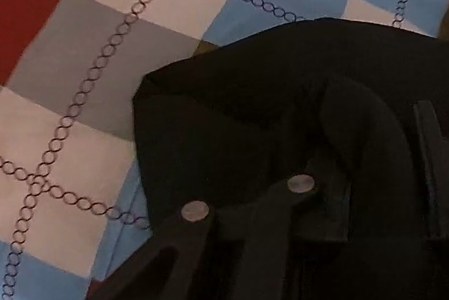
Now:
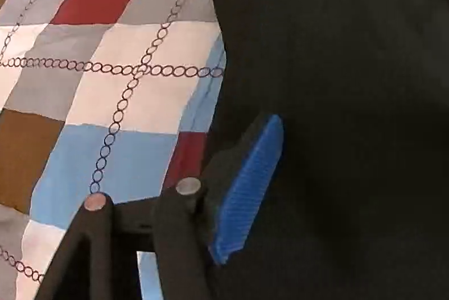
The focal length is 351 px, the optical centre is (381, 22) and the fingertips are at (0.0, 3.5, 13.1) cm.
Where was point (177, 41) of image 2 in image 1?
[79, 156]
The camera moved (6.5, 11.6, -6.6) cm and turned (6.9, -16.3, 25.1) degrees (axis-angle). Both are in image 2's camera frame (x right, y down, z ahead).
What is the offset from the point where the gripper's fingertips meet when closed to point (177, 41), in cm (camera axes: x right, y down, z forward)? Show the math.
Match in image 1: (79, 156)
Lens distortion: too large to triangulate
Depth ≈ 19.9 cm
Right of the camera ≈ -13.2 cm
Down from the camera ≈ 1.2 cm
Offset = (right, down, depth) - fingertips = (-13.2, 1.2, 19.9) - (0.0, 3.5, 13.1) = (-13.2, -2.3, 6.8) cm
If I closed now, would that point be between the fingertips? no
